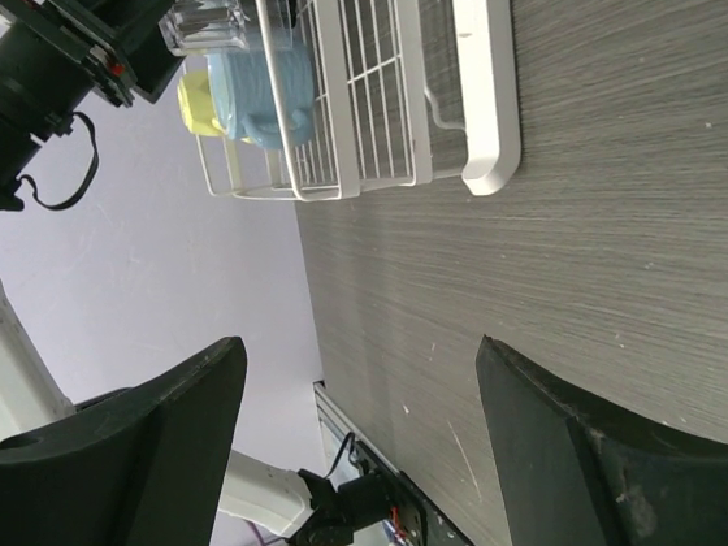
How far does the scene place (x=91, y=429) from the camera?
0.081 m

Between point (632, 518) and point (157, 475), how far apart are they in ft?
0.246

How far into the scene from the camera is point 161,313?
830 mm

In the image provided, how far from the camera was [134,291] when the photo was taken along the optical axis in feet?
2.650

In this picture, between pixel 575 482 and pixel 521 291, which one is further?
pixel 521 291

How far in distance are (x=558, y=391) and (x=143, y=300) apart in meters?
0.817

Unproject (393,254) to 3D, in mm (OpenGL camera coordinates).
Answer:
(31, 19, -533)

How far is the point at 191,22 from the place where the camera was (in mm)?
367

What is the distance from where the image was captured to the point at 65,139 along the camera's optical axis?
73.8 centimetres

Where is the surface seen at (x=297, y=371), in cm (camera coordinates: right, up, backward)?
(-12.3, -18.2, -94.1)

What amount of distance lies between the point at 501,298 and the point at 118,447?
333 millimetres

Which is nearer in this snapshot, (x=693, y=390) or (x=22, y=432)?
(x=693, y=390)

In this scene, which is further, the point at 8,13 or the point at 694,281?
the point at 8,13

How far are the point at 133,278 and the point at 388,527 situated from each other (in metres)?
0.543

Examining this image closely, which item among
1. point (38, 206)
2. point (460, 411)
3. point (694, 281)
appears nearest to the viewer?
point (694, 281)

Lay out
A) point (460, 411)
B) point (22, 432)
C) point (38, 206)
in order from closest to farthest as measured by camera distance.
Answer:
point (22, 432)
point (460, 411)
point (38, 206)

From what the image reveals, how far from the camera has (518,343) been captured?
14.62 inches

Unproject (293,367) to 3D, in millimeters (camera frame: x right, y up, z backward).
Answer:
(-130, -174, -937)

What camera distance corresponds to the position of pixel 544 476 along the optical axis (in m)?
0.094

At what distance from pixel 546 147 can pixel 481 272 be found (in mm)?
117

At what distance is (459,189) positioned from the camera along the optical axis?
0.399 metres

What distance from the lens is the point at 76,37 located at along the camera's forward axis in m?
0.328

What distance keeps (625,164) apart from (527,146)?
7.3 centimetres
